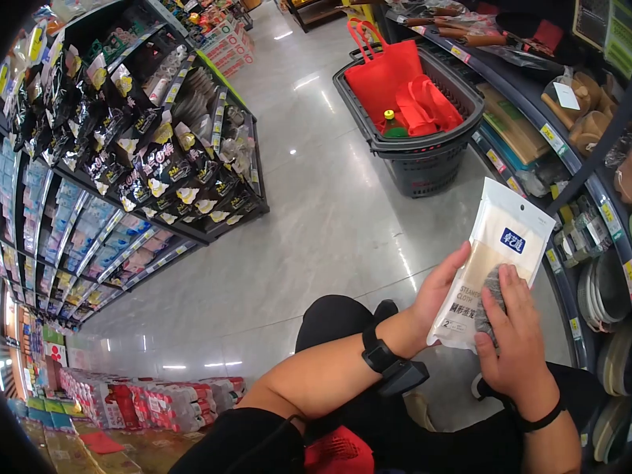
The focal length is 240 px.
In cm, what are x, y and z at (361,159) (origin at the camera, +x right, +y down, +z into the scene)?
(22.1, -37.9, 112.9)

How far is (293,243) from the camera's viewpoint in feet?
3.729

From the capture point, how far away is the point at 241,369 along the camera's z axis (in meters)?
1.052

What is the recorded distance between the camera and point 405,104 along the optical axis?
2.330ft

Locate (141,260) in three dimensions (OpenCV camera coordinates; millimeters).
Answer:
(-1229, 177, 1373)

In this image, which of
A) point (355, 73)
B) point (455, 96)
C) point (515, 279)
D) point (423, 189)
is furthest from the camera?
point (423, 189)

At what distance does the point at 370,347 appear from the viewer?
0.948 ft

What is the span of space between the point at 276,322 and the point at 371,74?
1038mm

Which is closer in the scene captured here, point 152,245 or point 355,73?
point 355,73

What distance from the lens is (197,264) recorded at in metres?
1.435

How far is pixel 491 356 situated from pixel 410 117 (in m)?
0.747

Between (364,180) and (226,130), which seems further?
(226,130)

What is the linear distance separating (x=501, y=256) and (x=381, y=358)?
0.653 feet

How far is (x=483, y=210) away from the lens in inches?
9.14

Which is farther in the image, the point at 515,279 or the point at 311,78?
the point at 311,78

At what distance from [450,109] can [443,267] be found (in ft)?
1.786

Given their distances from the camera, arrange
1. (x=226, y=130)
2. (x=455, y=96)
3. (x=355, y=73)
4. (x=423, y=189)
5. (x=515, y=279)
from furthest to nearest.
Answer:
(x=226, y=130) > (x=423, y=189) > (x=355, y=73) > (x=455, y=96) > (x=515, y=279)

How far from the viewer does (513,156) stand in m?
0.647

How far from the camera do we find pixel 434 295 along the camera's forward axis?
0.807 ft

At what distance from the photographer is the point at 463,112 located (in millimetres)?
596

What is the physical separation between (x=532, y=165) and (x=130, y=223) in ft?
6.034

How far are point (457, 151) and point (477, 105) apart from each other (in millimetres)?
166

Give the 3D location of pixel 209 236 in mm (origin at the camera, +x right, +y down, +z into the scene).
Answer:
(-637, 1, 1354)
